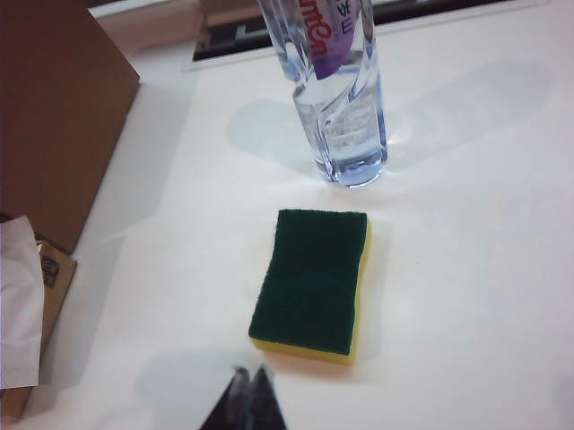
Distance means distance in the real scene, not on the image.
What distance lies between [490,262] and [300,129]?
0.681 ft

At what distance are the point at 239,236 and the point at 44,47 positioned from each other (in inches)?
9.76

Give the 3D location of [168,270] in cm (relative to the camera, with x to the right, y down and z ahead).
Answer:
(-10.7, 5.0, 35.4)

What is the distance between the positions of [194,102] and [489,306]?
35.8 centimetres

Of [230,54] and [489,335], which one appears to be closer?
[489,335]

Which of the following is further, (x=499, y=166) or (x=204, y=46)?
(x=204, y=46)

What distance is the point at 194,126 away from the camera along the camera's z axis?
1.442 ft

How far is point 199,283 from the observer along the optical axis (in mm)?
339

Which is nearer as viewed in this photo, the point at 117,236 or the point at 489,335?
the point at 489,335

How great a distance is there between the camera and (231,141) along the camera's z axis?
414 mm

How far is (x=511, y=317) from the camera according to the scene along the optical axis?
0.265 meters

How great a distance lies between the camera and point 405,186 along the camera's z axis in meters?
0.334

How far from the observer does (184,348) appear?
0.313 metres

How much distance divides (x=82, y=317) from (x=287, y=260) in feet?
0.637

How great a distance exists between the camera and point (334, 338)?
0.259 metres

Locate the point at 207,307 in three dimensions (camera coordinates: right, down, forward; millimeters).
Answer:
(-67, 75, 326)

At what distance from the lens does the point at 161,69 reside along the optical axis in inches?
20.02
